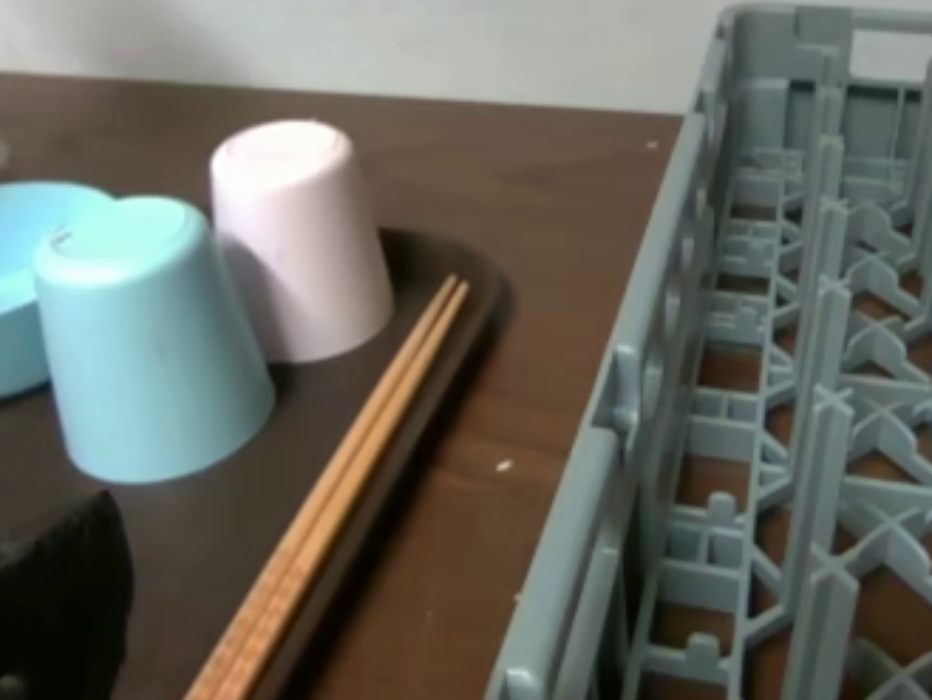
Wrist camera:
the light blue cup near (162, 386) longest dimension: 9.8 centimetres.
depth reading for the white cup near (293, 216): 35.8 centimetres.
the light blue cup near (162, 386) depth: 31.3 centimetres.
